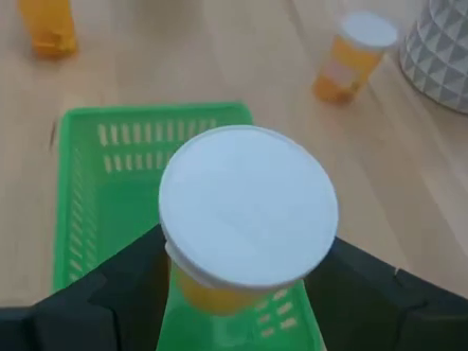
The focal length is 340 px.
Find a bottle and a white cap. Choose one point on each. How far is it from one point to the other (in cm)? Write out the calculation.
Bottle: pixel (362, 41), depth ≈ 25.6 cm
White cap: pixel (249, 203), depth ≈ 8.7 cm
Offset in the image plane ≈ 15.9 cm
Depth offset = 25.6 − 8.7 = 16.9 cm
Total distance = √(offset in the image plane² + depth offset²) = √(15.9² + 16.9²) = 23.2 cm
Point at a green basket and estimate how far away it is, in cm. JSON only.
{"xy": [120, 141], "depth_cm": 21.7}
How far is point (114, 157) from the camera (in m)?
0.23
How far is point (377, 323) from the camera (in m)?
0.07
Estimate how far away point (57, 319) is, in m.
0.05
